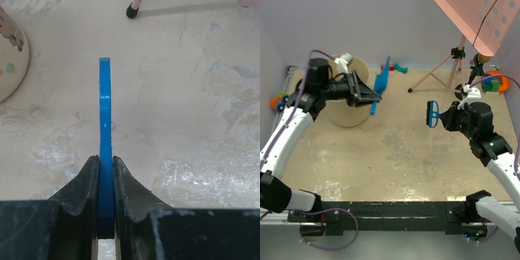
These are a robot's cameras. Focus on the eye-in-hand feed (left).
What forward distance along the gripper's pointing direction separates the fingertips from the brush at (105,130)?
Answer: 2.3 centimeters
